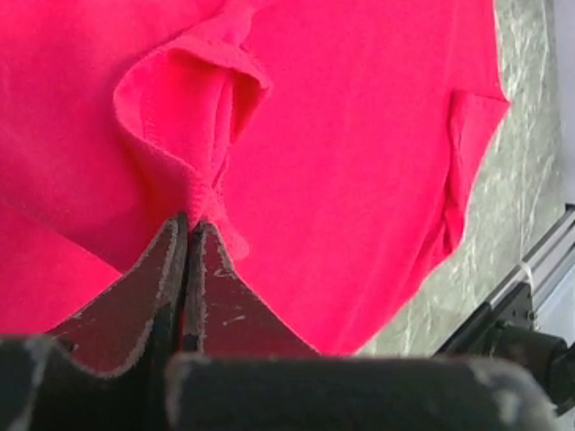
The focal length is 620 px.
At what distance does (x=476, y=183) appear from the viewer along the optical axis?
1.991 ft

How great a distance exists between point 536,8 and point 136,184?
2.079 feet

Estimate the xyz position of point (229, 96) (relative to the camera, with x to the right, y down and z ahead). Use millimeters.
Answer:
(-21, -42, 215)

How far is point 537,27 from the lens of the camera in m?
0.70

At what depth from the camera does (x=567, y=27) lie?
0.74 metres

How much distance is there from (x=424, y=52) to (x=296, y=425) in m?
0.51

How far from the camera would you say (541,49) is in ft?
2.32

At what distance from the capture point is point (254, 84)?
0.746 feet

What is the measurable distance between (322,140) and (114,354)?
352mm

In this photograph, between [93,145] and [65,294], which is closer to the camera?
[93,145]

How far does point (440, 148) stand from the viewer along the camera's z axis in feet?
1.74

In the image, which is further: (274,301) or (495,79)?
(495,79)

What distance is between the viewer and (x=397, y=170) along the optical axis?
1.596 ft

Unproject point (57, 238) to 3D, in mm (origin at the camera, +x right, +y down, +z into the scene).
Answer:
(-104, 11, 271)

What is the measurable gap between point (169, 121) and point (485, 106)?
447 mm

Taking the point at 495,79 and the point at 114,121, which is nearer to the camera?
the point at 114,121

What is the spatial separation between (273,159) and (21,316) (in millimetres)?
178

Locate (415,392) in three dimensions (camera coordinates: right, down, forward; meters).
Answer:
(0.007, 0.009, 0.034)

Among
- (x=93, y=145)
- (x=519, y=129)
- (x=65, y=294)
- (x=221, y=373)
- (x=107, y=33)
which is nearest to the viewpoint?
(x=221, y=373)

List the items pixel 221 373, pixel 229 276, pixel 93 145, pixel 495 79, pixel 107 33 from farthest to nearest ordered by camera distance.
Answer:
pixel 495 79 > pixel 107 33 > pixel 93 145 > pixel 229 276 > pixel 221 373

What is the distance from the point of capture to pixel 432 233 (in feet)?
1.74

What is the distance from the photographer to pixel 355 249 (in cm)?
45.3

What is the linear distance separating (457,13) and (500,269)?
277 millimetres
